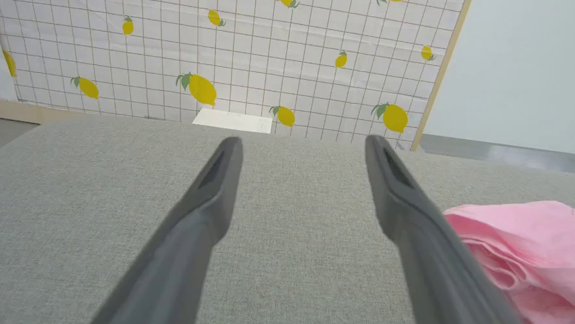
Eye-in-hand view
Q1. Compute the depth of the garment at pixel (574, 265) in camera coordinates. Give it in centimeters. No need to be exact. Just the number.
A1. 24

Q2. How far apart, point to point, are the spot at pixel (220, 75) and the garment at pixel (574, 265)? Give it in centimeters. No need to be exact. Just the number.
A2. 84

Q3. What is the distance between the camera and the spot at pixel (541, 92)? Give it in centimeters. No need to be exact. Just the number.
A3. 107

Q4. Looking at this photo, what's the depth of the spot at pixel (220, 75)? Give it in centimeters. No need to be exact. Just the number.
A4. 90

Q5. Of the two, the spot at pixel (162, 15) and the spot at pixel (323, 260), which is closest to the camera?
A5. spot at pixel (323, 260)

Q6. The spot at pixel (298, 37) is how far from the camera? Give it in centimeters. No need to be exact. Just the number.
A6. 83

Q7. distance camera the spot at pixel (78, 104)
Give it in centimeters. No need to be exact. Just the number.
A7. 96

